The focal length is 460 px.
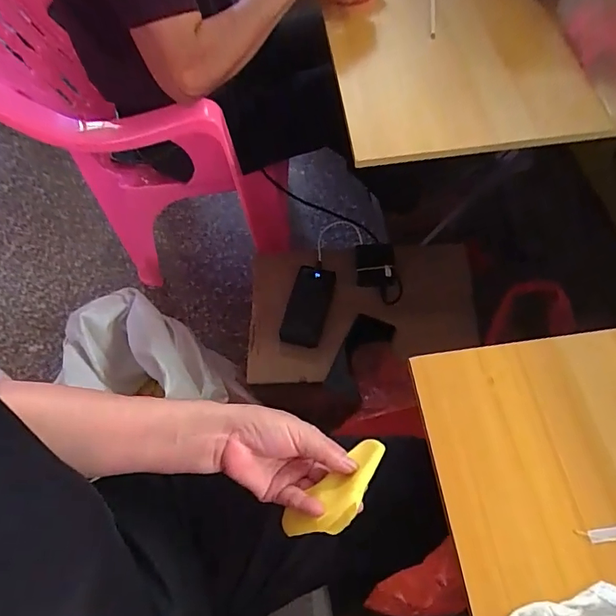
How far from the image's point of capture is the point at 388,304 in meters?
0.857

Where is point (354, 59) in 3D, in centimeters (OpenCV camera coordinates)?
(7.6, -40.9, 76.5)

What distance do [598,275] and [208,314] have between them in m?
0.837

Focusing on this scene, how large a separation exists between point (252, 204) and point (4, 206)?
0.847m

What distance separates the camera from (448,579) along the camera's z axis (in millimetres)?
700

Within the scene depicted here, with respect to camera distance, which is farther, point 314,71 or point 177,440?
point 314,71

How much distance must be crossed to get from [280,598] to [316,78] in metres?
0.753

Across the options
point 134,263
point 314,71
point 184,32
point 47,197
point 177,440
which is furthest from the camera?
point 47,197

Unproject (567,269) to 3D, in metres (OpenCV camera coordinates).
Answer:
(0.515, -0.077, 0.923)

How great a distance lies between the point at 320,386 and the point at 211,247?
56.1 centimetres

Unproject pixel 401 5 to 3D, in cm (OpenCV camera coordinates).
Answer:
(15.5, -50.2, 77.1)

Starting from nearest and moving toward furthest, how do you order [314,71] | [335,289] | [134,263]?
[314,71]
[335,289]
[134,263]

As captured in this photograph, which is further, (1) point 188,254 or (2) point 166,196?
(1) point 188,254

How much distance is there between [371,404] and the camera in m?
0.745

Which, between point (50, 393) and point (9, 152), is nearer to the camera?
point (50, 393)

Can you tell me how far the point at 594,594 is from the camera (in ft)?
1.203

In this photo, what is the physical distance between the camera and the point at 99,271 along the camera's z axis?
3.931 ft

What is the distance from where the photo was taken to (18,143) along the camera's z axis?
4.620ft

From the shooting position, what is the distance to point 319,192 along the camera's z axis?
1172mm

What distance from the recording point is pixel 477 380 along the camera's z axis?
18.34 inches

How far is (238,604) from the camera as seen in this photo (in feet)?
1.541

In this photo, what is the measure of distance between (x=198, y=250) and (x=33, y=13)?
22.70 inches

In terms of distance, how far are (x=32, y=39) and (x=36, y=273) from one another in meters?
0.563
